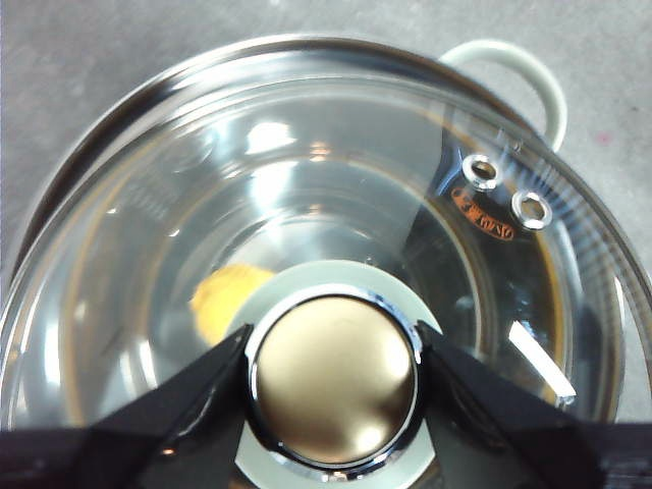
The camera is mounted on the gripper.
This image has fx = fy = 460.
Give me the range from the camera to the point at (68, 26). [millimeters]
About 331 mm.
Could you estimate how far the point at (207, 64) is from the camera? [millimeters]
The point at (207, 64) sits about 179 mm away.
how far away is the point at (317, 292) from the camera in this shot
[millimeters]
It's roughly 108 mm from the lens.
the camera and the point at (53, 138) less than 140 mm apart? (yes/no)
No
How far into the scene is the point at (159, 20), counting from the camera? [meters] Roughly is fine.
That's 0.33 m.
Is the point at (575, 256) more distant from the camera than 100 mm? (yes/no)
Yes
